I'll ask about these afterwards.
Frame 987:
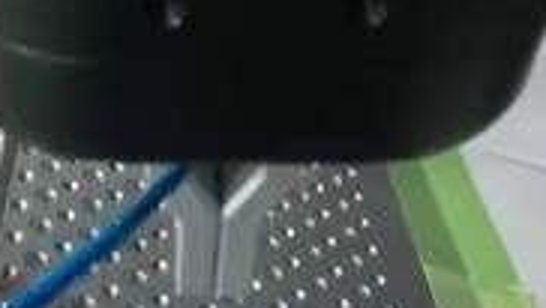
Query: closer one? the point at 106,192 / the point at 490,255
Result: The point at 106,192 is in front.
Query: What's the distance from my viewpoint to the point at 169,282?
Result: It's about 35.8 centimeters away.
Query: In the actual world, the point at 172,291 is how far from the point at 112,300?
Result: approx 2.6 centimeters
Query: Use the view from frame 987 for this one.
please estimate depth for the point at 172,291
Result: It's 35.4 centimeters away.
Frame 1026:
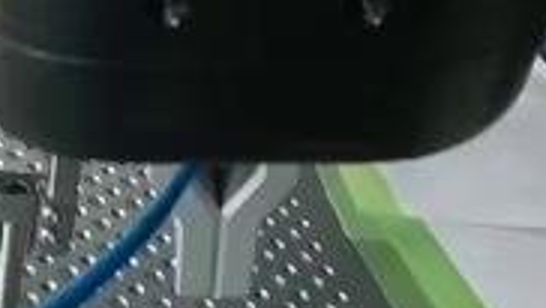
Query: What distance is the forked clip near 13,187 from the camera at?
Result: Estimated at 23.3 centimeters.
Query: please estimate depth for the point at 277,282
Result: 43.9 centimeters.
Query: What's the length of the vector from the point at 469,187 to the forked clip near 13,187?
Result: I get 39.5 centimeters.
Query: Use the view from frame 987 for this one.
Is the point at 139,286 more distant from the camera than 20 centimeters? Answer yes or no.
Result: yes
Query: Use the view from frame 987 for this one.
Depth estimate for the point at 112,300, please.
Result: It's roughly 33.8 centimeters from the lens.
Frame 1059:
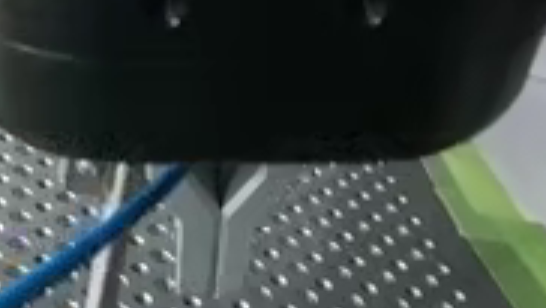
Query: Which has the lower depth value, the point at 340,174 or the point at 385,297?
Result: The point at 385,297, it seems.
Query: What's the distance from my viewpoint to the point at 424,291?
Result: Close to 40.3 centimeters.
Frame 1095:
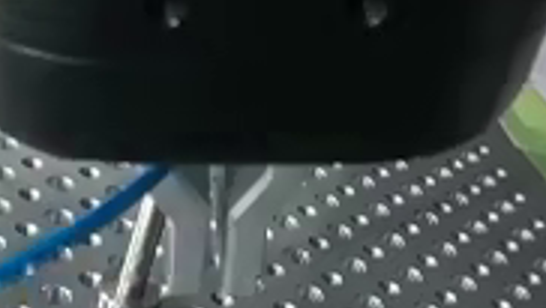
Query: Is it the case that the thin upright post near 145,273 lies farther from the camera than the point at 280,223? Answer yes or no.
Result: no
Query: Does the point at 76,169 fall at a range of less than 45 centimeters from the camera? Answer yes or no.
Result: yes
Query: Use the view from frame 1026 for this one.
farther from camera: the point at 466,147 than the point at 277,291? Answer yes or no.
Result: yes
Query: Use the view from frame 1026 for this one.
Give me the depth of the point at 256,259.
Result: 44.8 centimeters from the camera.
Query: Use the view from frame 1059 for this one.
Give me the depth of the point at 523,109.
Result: 65.1 centimeters or so.
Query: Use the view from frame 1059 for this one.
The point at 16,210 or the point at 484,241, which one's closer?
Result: The closer one is the point at 16,210.
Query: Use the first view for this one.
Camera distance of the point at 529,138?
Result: Estimated at 58.3 centimeters.
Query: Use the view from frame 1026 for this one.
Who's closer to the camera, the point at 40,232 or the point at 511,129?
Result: The point at 40,232 sits closer.
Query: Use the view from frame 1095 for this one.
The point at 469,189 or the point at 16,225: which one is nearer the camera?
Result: The point at 16,225, it seems.
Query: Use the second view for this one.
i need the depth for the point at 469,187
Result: Depth: 58.1 centimeters.
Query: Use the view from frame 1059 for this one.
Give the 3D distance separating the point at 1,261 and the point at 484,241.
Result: 23.6 centimeters
